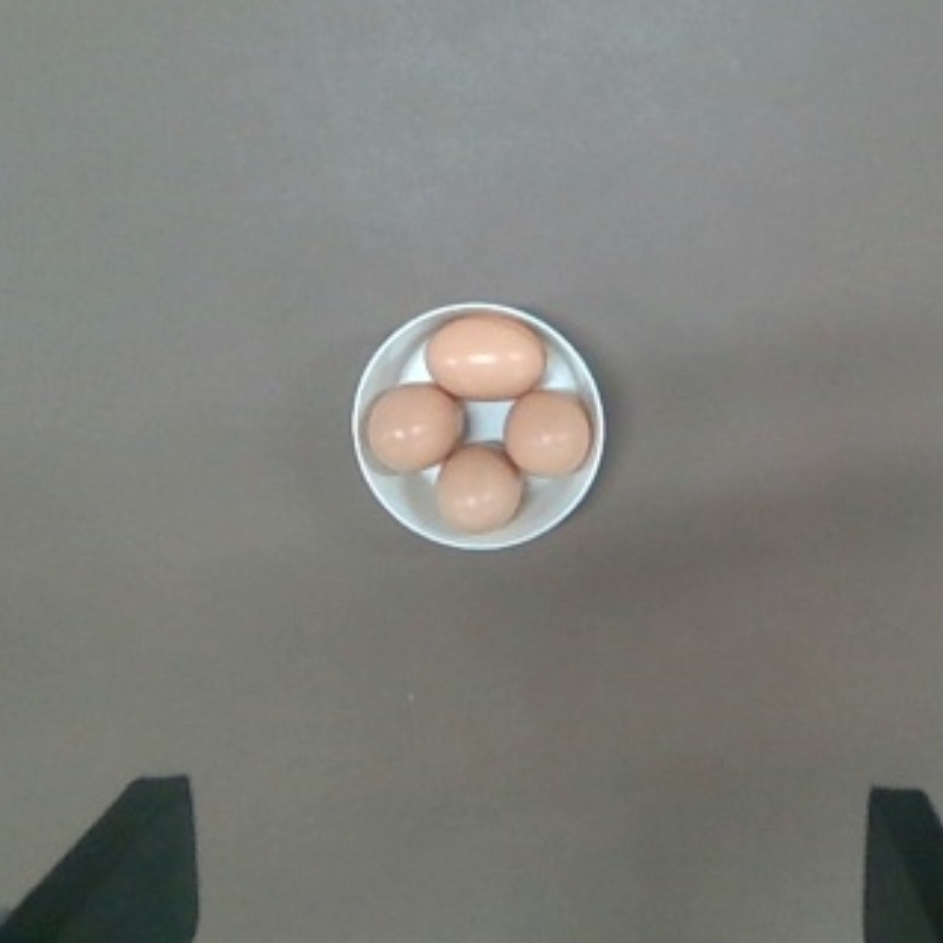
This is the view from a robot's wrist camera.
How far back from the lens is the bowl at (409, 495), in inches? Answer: about 21.9 in
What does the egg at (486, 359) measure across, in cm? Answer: about 4.0 cm
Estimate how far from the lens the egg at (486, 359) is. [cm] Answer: about 54.2 cm
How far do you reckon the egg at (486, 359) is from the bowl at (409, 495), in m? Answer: about 0.078 m
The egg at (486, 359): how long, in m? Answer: about 0.056 m
